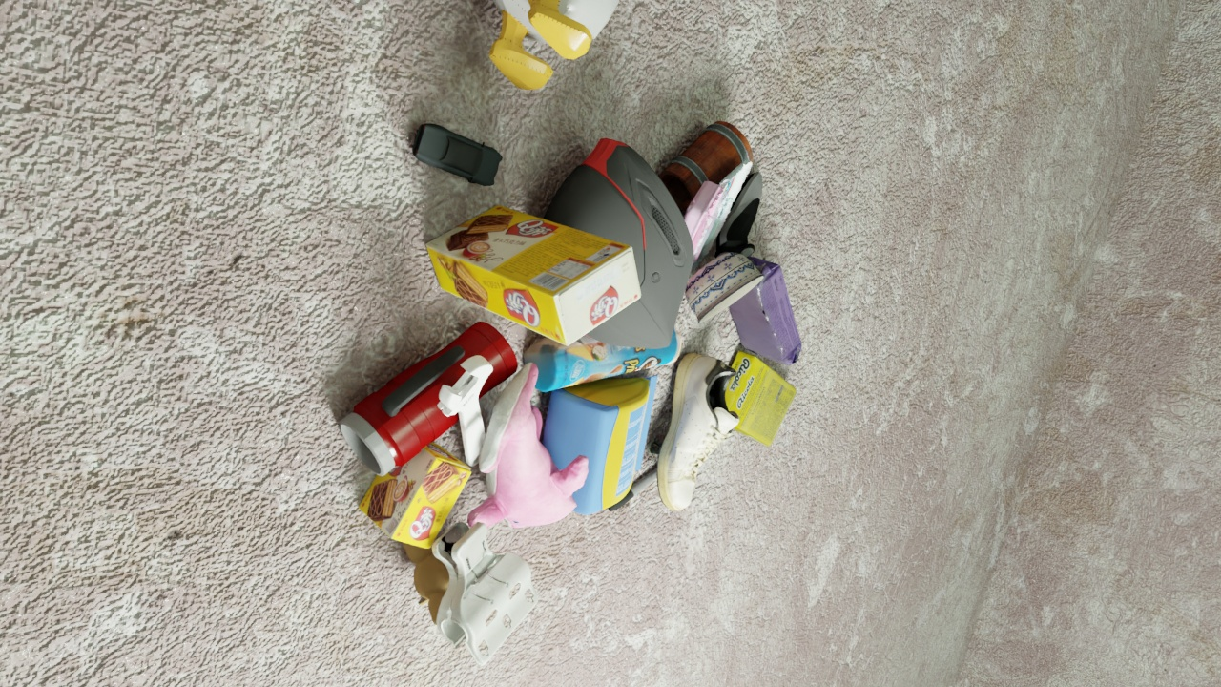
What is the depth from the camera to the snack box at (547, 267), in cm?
93.8
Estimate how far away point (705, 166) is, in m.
1.167
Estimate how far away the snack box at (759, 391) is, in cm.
148.4
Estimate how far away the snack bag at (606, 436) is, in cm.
122.4
